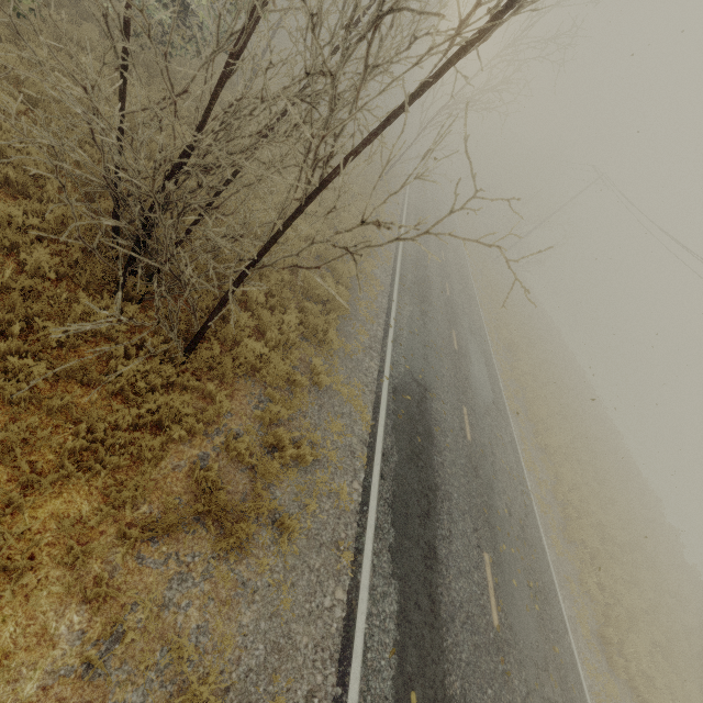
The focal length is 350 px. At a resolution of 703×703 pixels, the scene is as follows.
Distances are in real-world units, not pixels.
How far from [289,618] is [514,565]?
6805mm

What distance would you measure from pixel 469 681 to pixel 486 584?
2.06 metres

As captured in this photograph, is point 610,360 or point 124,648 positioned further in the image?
point 610,360

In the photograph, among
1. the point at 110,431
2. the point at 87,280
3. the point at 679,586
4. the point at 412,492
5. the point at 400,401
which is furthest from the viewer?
the point at 679,586

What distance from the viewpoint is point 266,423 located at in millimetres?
6660

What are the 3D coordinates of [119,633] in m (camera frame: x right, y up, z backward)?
(-2.59, -3.14, -3.92)

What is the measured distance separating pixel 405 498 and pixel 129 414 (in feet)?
19.0

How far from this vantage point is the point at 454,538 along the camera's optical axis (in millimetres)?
8172

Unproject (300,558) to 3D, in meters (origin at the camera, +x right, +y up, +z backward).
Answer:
(-0.84, -3.39, -5.75)

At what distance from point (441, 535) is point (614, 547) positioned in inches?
480

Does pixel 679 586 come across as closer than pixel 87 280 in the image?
No

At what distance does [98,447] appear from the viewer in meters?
4.91

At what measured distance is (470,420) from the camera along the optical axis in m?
12.3

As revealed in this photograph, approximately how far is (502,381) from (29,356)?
18026 mm

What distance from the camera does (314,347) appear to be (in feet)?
30.0

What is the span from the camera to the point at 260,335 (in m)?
8.17

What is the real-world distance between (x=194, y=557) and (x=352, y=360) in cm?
614

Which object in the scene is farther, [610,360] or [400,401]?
[610,360]

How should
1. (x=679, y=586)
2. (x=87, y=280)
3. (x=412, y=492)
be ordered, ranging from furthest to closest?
(x=679, y=586) > (x=412, y=492) > (x=87, y=280)

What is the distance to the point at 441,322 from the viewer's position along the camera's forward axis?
52.3 ft
